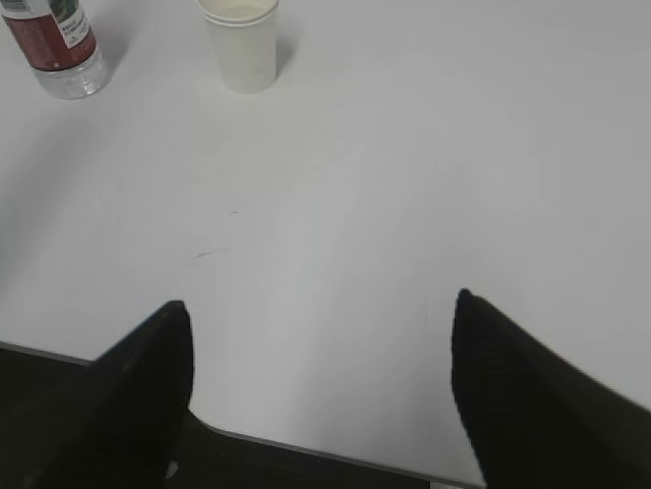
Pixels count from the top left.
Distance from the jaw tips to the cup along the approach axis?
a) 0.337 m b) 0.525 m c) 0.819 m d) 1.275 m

a

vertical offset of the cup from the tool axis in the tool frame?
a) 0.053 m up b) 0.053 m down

a

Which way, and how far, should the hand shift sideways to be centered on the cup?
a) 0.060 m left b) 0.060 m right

a

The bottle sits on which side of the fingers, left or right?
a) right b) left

b

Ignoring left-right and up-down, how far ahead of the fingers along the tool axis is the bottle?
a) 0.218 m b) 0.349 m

b

